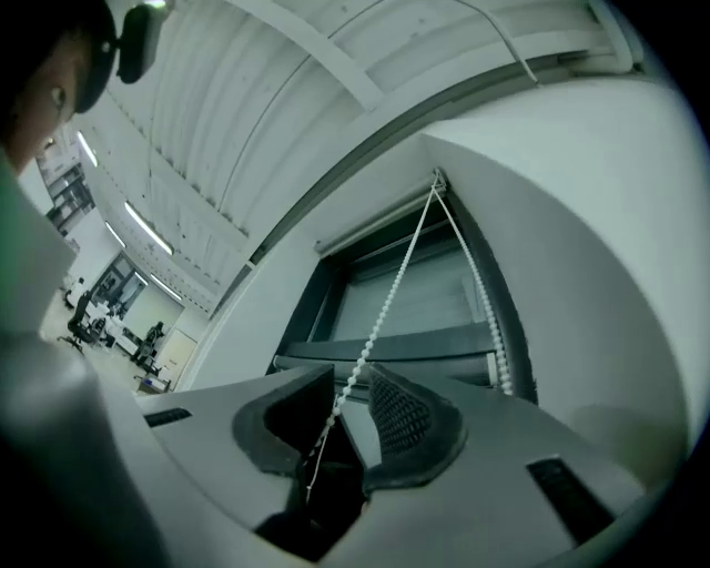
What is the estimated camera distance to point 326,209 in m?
0.878

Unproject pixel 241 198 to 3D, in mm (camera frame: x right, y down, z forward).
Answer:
(-994, -760, 1256)

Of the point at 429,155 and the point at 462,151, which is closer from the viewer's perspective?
the point at 462,151

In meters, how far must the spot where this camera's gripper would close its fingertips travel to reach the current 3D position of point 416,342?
0.267

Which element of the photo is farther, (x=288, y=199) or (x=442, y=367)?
(x=288, y=199)

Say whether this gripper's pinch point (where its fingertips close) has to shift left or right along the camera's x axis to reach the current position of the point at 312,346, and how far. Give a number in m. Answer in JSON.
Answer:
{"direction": "left", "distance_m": 0.135}

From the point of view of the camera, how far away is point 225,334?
1.727 ft

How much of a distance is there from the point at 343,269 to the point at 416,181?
2.156 ft

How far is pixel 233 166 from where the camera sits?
1.030 m

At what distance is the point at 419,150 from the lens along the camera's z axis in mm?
558

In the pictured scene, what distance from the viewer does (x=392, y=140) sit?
747 millimetres

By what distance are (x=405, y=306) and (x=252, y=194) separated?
1470 mm

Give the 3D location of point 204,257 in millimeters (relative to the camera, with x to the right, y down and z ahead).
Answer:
(-2363, -395, 2173)

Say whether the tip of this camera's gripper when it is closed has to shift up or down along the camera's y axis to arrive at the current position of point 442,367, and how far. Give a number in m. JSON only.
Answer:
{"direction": "down", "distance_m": 0.092}

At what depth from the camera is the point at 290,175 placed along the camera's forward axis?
1.045 metres

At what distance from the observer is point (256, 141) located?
0.867 meters

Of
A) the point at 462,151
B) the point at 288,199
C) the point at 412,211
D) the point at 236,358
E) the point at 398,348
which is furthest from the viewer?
the point at 288,199

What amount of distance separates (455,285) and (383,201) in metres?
0.510

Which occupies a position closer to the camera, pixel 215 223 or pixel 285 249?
pixel 285 249

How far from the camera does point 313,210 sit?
0.901 meters

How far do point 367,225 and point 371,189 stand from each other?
0.587 ft

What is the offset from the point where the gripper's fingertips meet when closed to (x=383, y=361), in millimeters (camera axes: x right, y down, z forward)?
(76, 120, 239)

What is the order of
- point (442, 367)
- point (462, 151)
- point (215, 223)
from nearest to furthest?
point (462, 151) → point (442, 367) → point (215, 223)

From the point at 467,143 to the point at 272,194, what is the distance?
140.3 centimetres

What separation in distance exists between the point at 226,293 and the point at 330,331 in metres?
2.561

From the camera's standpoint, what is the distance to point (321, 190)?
3.324ft

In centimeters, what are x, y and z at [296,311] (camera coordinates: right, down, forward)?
(-26.9, 14.0, 79.1)
